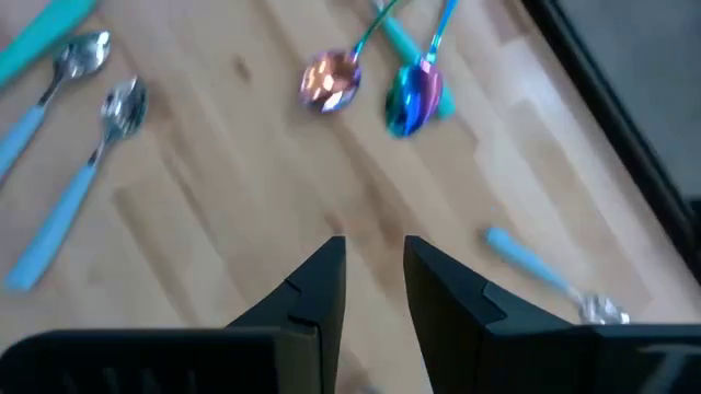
What's the image-vertical offset of the teal-green handle seen at (55, 27) from the gripper's line in the wrist camera? Tell me briefly.

Estimate: 0.079 metres up.

What translation, sideways and vertical only, points the jaws at the thin iridescent spoon seen at (330, 85)? Tell me briefly.

0.027 metres to the left and 0.038 metres up, then it's aligned.

Relative to my fingertips, how far to the side is the teal-green handle seen at (55, 27)? Tell me briefly.

About 0.220 metres to the left.

Give the along-axis distance from the fingertip plane to the thin iridescent spoon seen at (330, 85). Tell me briefly.

0.199 metres more.

Compute the depth of the teal-green handle seen at (55, 27) in camera coordinates. Tell me briefly.

Its depth is about 0.251 metres.

